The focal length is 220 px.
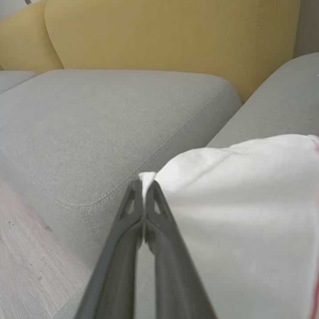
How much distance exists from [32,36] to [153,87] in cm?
109.6

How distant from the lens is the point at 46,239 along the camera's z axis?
728 mm

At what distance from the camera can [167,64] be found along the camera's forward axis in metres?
0.750

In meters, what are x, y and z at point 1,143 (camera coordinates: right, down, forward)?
(-0.487, -0.052, 0.624)

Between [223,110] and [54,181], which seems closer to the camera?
[54,181]

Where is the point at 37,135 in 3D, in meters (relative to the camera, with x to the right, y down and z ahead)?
(-0.316, -0.062, 0.539)

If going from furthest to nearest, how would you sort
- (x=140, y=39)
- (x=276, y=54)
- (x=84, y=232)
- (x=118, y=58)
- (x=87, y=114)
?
(x=118, y=58)
(x=140, y=39)
(x=276, y=54)
(x=87, y=114)
(x=84, y=232)

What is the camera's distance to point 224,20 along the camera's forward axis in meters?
0.566

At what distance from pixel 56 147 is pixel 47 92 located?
42.3 centimetres

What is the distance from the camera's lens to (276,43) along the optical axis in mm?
609

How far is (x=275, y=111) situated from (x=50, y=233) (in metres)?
0.777

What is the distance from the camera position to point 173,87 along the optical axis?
57.0 cm

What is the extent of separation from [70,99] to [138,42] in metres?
0.326

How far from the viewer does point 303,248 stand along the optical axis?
0.184m

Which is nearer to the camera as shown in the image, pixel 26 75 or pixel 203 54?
pixel 203 54

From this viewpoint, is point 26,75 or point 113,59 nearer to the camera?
point 113,59

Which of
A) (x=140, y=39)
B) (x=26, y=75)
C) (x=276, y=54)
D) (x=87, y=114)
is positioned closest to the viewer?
(x=87, y=114)

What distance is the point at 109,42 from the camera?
2.848 ft

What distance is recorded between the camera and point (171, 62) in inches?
29.01

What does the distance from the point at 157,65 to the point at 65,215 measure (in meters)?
0.618

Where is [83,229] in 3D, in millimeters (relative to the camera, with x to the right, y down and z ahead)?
(-133, 123, 363)

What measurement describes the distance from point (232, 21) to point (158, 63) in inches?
11.06

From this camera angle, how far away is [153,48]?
749 millimetres
